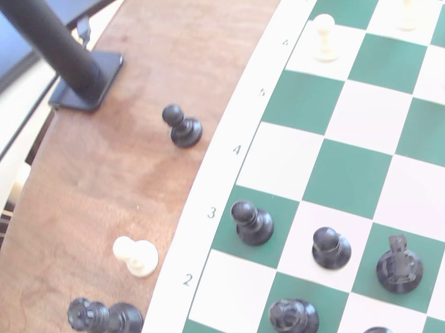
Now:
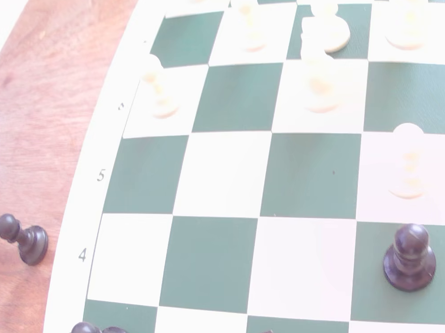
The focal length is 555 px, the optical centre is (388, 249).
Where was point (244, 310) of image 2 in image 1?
[371, 217]
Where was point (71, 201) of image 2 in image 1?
[233, 105]
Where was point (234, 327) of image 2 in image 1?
[361, 228]
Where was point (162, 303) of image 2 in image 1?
[305, 199]
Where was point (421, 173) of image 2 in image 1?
out of view
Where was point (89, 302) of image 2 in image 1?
[236, 186]
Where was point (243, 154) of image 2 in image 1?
[386, 106]
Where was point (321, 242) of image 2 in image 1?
[437, 183]
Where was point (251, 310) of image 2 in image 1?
[376, 219]
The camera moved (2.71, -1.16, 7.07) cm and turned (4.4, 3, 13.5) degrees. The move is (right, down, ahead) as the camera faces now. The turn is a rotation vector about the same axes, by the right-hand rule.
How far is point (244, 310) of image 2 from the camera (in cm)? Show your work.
In image 1: (371, 217)
Lens distortion: too large to triangulate
Estimated depth: about 18.5 cm
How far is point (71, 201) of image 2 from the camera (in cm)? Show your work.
In image 1: (233, 105)
Lens distortion: too large to triangulate
Estimated depth: about 19.6 cm
